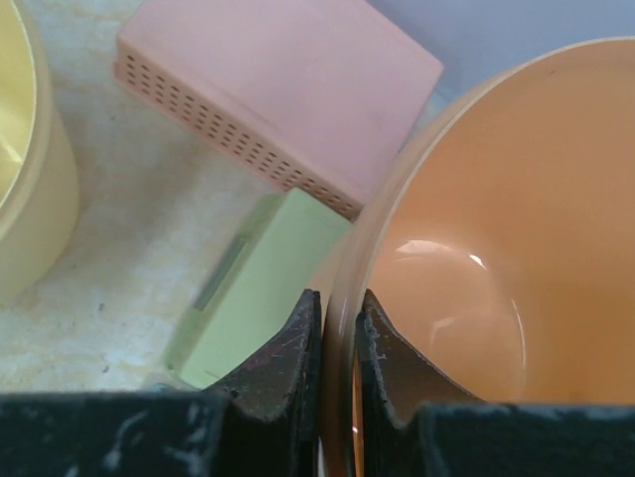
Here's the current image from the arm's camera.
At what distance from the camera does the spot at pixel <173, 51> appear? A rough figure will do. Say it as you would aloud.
Forty-three centimetres
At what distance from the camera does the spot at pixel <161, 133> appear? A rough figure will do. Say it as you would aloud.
Fifty centimetres
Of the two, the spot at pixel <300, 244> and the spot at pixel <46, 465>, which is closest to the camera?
The spot at pixel <46, 465>
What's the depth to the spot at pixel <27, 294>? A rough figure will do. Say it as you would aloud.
Forty-four centimetres
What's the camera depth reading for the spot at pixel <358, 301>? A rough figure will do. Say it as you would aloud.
Twelve centimetres
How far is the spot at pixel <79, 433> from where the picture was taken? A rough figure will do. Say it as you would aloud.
Three centimetres
